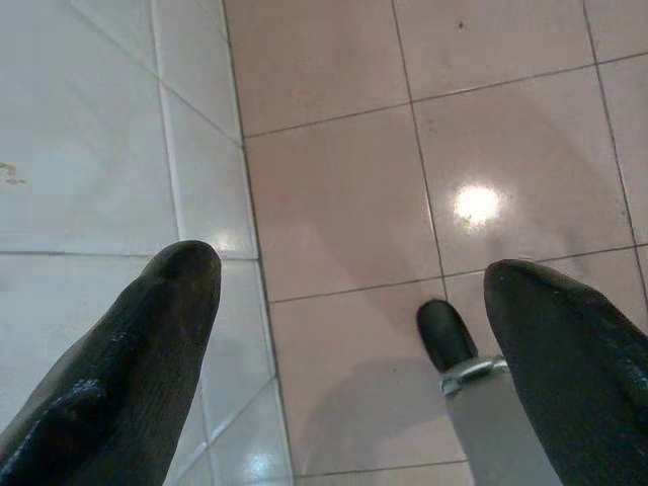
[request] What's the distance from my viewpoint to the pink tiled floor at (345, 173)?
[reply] 0.674 meters.
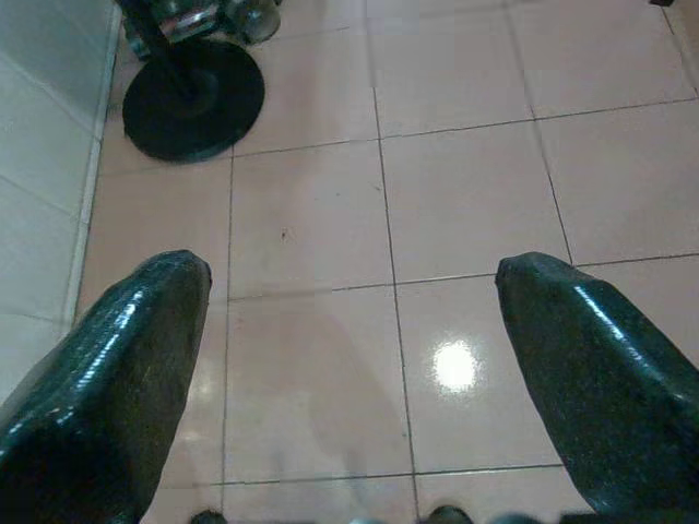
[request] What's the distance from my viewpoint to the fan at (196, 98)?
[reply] 0.914 meters.
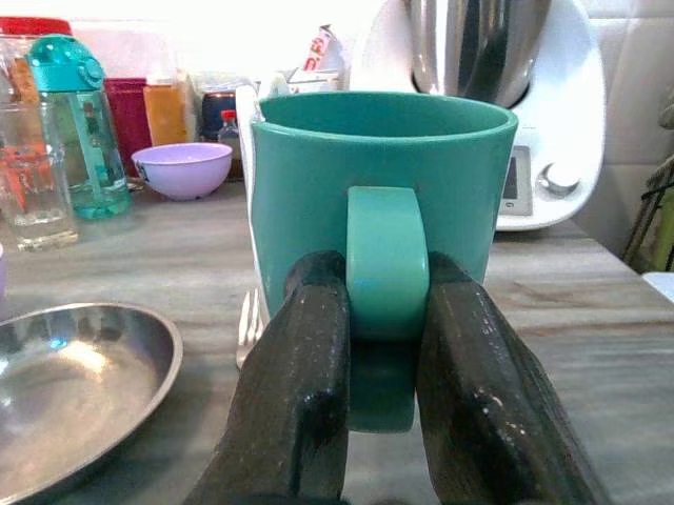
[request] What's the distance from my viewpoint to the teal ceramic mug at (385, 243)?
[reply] 0.079 meters.
